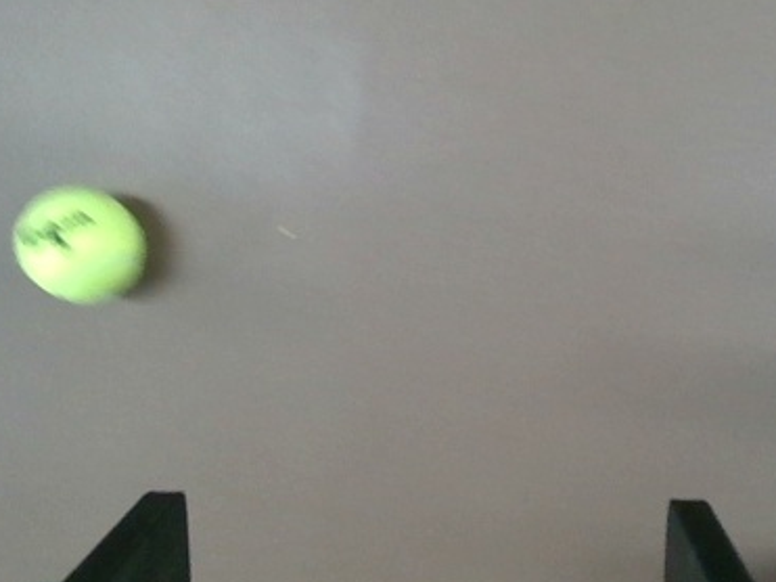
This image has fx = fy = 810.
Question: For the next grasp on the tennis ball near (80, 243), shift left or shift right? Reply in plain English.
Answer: The tennis ball near (80, 243) lies to the gripper's left.

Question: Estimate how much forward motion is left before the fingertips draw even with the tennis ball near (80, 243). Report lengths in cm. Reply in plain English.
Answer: Moving straight along its axis, the tool tip reaches the level of the tennis ball near (80, 243) after 31.4 cm.

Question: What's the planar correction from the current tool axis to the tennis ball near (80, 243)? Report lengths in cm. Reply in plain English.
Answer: The sideways and vertical offset from the gripper's axis to the tennis ball near (80, 243) is 22.5 cm left and 3.1 cm up.

